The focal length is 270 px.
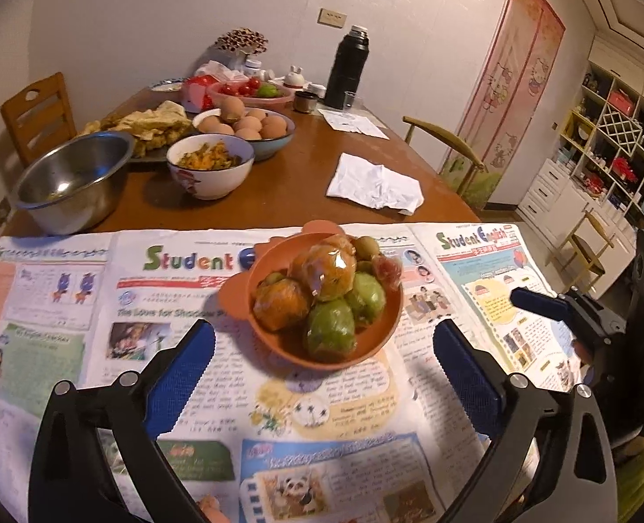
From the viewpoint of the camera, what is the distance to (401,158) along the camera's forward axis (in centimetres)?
58.4

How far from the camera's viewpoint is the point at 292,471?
147 mm

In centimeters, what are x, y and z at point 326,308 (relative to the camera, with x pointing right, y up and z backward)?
(0.3, -3.5, -20.1)

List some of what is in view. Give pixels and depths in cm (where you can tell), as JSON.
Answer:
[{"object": "wrapped fruits", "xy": [323, 294], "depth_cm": 19.6}, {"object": "orange bowl", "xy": [385, 321], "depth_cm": 23.8}, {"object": "newspapers", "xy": [80, 321]}, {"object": "wooden table", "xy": [279, 188], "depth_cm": 37.7}]

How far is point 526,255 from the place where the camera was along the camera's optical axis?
41.7 centimetres

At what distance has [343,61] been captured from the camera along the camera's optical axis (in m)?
0.671

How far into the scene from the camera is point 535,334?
0.940 feet

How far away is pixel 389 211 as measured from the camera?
1.330 ft

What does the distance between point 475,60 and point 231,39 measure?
4.454ft

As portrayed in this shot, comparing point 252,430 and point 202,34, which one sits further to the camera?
point 202,34

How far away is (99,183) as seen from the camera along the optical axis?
204mm

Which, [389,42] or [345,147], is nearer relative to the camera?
[345,147]

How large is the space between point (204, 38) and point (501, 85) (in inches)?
70.50

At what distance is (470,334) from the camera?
267 mm

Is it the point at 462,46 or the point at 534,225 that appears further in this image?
the point at 534,225

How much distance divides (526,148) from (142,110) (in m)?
2.777

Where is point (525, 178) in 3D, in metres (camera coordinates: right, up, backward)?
(2.167, 0.856, -2.193)

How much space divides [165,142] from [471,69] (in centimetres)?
166.0
